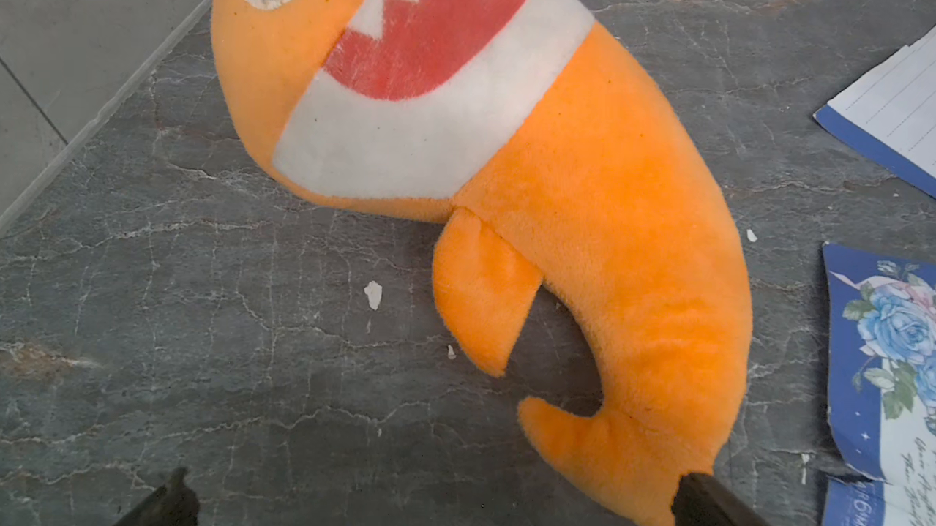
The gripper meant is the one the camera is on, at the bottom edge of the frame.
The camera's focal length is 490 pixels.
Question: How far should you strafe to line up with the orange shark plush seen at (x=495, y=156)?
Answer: Probably 1.7 cm right.

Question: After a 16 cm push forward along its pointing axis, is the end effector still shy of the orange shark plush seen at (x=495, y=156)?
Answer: no

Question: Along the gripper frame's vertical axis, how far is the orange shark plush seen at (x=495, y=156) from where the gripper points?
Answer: Nudge it 4.4 cm up.

